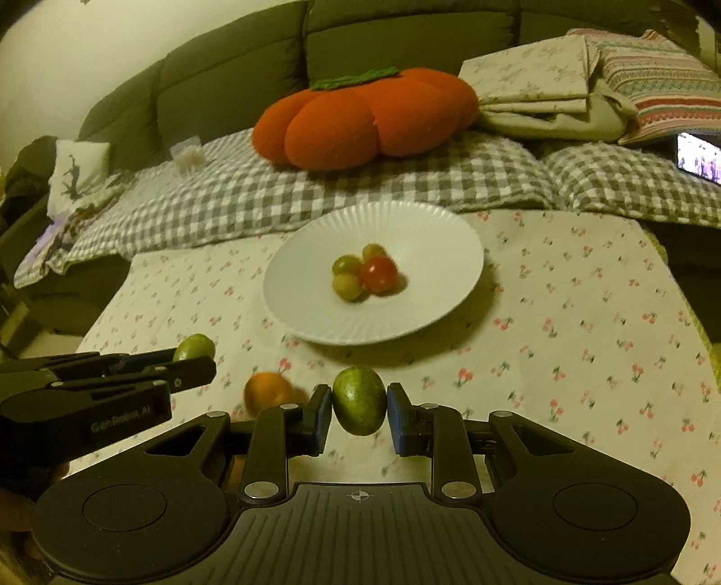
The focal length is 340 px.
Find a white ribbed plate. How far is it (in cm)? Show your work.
Pixel: (428, 234)
Opposite edges: (264, 305), (479, 240)
Span in the image = sqrt((479 - 264)^2 + (305 - 240)^2) = 225 px
True span ≈ 20.8 cm
Distance = focal length * true span / span in the image = 340 * 20.8 / 225 = 31.4 cm
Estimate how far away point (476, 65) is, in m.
0.555
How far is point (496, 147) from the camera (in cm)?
44.3
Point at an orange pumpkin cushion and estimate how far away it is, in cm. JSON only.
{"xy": [365, 117], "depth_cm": 37.3}
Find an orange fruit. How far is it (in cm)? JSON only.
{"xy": [271, 392], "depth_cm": 23.8}
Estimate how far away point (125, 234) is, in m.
0.529
